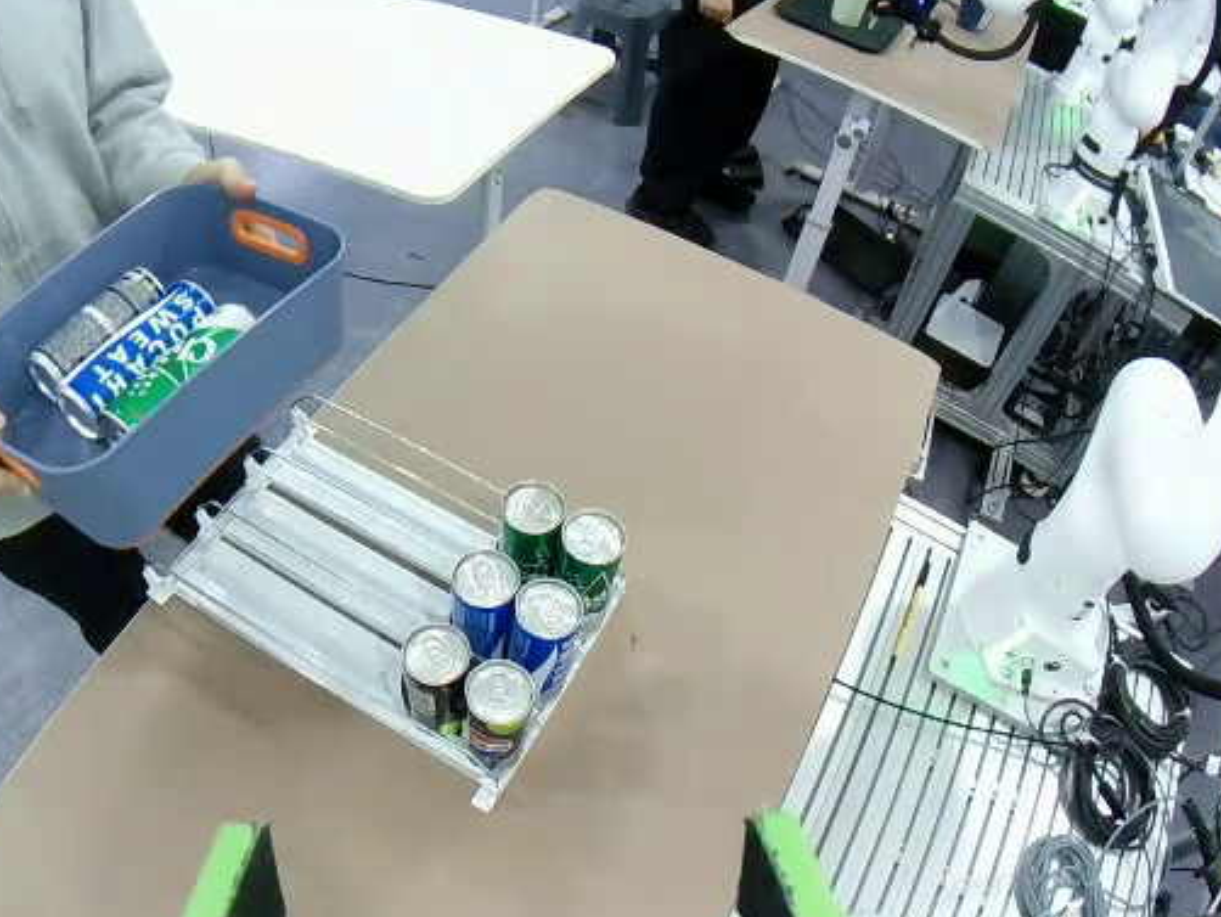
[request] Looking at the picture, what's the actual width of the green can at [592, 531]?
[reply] 1.8 inches
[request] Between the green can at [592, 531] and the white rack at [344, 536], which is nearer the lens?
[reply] The green can
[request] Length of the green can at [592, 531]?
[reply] 3.0 inches
